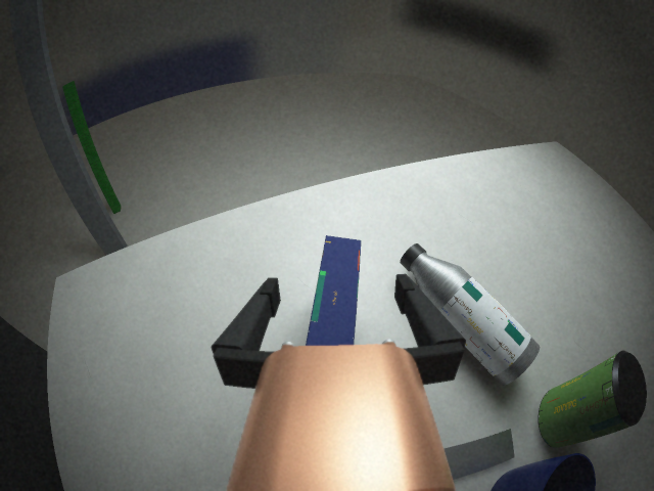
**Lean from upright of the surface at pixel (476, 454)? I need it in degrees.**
90

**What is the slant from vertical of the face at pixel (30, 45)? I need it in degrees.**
0

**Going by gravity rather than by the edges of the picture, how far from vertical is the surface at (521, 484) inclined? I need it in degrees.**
4

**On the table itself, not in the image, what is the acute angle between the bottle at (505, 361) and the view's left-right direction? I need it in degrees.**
55

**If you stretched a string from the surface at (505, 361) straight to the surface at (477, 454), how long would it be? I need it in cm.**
9.2

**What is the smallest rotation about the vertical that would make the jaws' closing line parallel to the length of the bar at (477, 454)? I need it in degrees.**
0

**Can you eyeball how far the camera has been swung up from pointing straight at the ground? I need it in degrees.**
42

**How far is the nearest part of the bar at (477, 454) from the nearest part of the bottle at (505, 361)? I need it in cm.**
4.9

